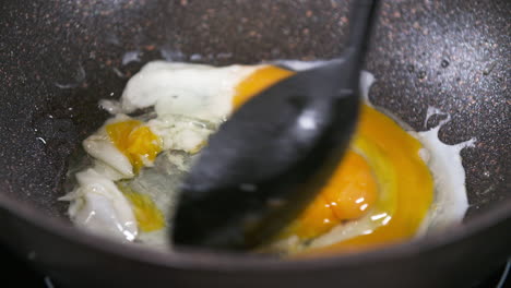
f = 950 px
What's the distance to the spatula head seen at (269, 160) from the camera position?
I'd estimate 30.9cm.

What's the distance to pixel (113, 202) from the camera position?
I'd estimate 36.6cm.

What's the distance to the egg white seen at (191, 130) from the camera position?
I'd estimate 39.8cm.

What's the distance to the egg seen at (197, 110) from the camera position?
I'd estimate 40.5cm.

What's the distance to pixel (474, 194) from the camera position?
I'd estimate 37.3cm.

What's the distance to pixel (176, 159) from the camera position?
I'd estimate 39.0cm.

